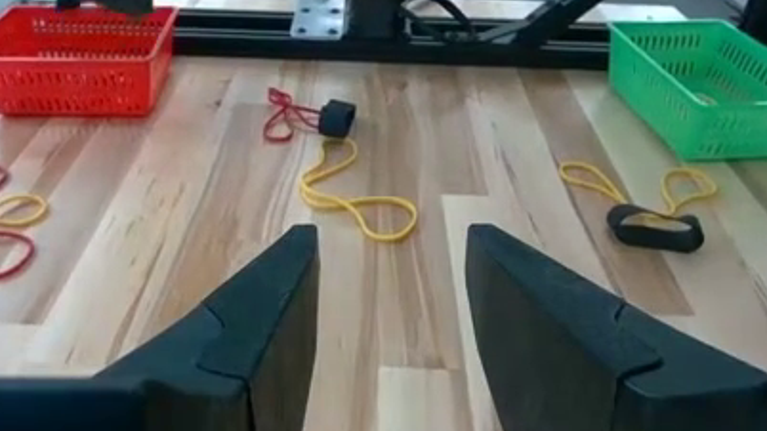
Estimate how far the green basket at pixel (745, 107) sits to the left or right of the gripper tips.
27.1 cm right
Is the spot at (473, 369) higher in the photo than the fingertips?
no
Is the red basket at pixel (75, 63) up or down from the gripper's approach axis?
down
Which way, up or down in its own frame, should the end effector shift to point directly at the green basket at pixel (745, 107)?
down
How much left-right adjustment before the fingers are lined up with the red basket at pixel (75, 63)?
21.5 cm left
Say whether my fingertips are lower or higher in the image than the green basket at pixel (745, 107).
lower
